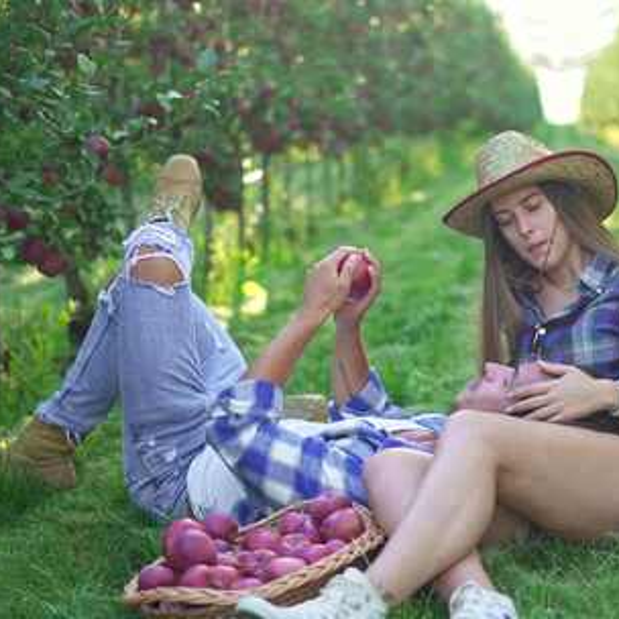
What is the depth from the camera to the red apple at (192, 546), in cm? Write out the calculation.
Opposite edges: (168, 549), (217, 549)
Real size across the view: about 10.9 cm
Size in the image = 217 - 168 = 49 px
Focal length: about 1300 px
Depth = focal length * real size / size in the image = 1300 * 10.9 / 49 = 289.2 cm
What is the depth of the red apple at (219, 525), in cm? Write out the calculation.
Opposite edges: (200, 521), (239, 528)
Real size across the view: about 9.4 cm
Size in the image = sqrt((239 - 200)^2 + (528 - 521)^2) = 40 px
Depth = focal length * real size / size in the image = 1300 * 9.4 / 40 = 305.5 cm
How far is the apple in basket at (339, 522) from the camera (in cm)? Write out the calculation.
Opposite edges: (320, 525), (364, 525)
Real size across the view: about 10.3 cm
Size in the image = 364 - 320 = 44 px
Depth = focal length * real size / size in the image = 1300 * 10.3 / 44 = 304.3 cm
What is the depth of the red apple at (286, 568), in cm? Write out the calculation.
Opposite edges: (264, 576), (304, 560)
Real size across the view: about 9.4 cm
Size in the image = sqrt((304 - 264)^2 + (576 - 560)^2) = 43 px
Depth = focal length * real size / size in the image = 1300 * 9.4 / 43 = 284.2 cm
